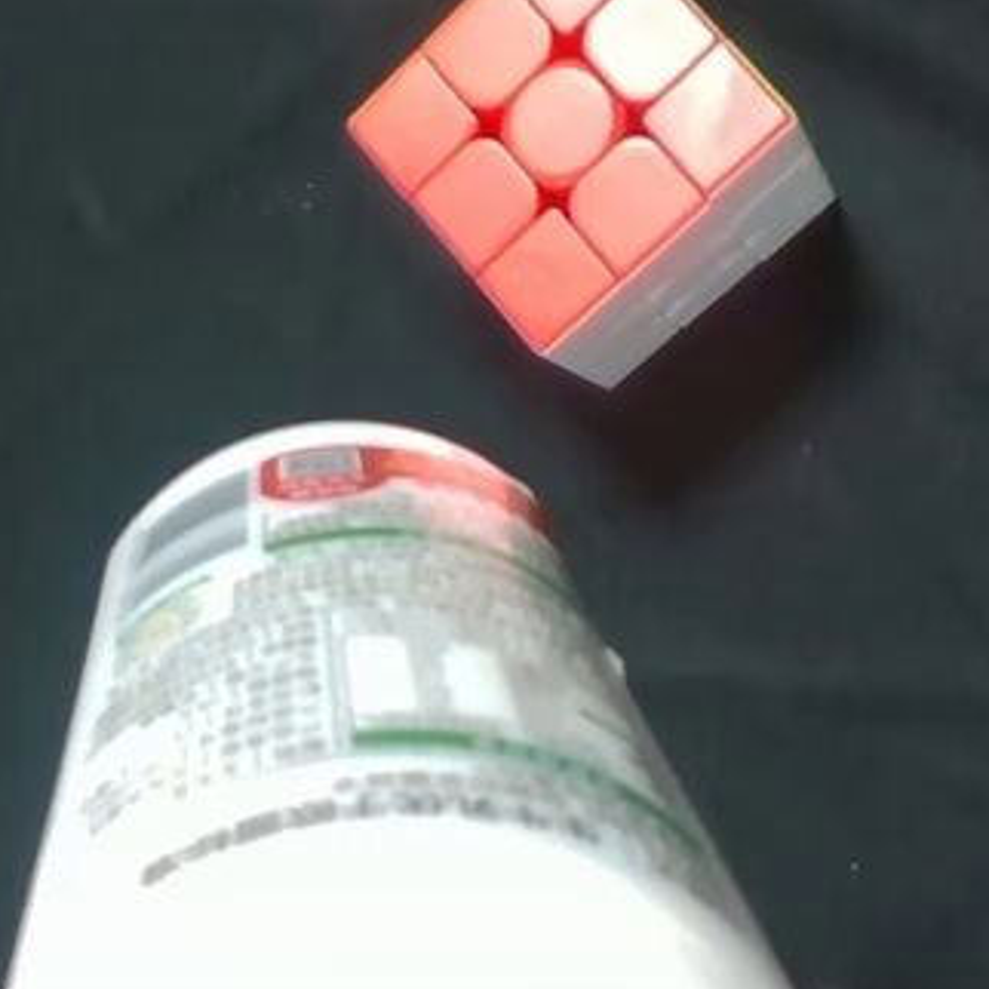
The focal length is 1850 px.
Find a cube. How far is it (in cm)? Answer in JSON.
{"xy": [582, 133], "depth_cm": 31.3}
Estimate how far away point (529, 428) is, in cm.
37.7
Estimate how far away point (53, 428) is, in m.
0.415
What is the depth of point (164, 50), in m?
0.403
